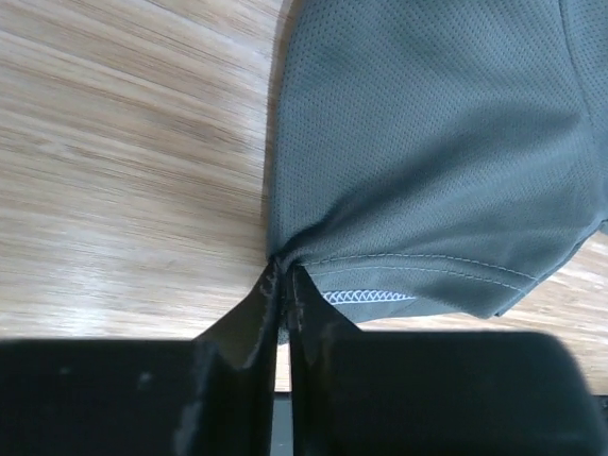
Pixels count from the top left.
Q: Find the depth of the spot at pixel [180, 113]. Tell me briefly.
A: 108 mm or so.
Q: Which lies at the greater depth: the spot at pixel [415, 43] or the spot at pixel [283, 232]? Tell me briefly.
A: The spot at pixel [283, 232], it's more distant.
Q: What distance separates the spot at pixel [572, 2] from the spot at pixel [495, 104]? Tell me briefly.
A: I get 34 mm.
Q: Which one is closer up, the spot at pixel [248, 55] or the spot at pixel [495, 104]? Tell me briefly.
A: That's the spot at pixel [248, 55].
Q: What's the range from the camera to the spot at pixel [572, 2]? Tell me briefly.
A: 123 mm or so.
Q: Estimate the real-world distance between the spot at pixel [180, 113] and the spot at pixel [415, 43]. Tell me briefly.
A: Somewhere around 68 mm.
